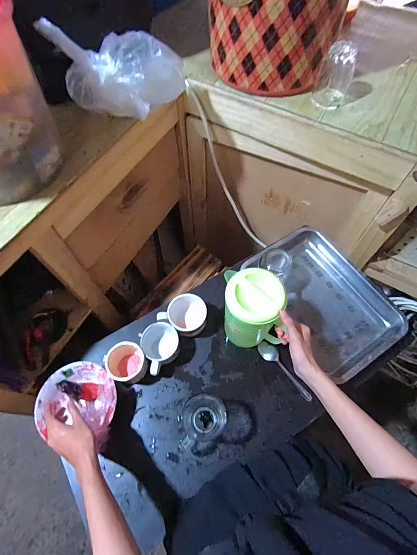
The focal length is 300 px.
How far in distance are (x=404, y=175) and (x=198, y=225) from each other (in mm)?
660

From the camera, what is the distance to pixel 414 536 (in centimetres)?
22.7

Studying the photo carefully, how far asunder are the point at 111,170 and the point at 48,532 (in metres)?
1.37

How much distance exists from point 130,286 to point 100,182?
0.41 m

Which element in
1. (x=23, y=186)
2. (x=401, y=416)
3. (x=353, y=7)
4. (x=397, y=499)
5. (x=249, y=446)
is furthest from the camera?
(x=401, y=416)

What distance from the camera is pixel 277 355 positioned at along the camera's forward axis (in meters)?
0.68

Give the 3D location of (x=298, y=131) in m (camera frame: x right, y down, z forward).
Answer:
(0.192, -0.311, 0.640)

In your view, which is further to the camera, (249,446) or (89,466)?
(249,446)

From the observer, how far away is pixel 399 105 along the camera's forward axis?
25.31 inches

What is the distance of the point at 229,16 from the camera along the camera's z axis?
1.861 ft

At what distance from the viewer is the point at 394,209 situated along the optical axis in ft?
2.19

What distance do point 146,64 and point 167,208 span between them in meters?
0.45

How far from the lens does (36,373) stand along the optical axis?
0.69 m

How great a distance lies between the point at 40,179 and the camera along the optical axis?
0.52m

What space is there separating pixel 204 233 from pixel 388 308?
0.64 meters

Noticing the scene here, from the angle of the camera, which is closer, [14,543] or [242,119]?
[242,119]

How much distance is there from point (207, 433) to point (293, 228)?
23.91 inches

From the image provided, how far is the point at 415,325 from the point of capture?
120.0 cm

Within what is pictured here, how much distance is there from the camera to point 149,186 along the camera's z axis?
0.79 metres

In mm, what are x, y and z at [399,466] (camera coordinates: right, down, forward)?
(251, 249, 396)

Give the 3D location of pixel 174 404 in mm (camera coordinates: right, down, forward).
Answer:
(-73, 273, 646)

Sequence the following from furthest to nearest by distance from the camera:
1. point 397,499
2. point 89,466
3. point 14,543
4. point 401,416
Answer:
1. point 401,416
2. point 14,543
3. point 89,466
4. point 397,499

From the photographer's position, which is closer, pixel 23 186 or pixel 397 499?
pixel 397 499
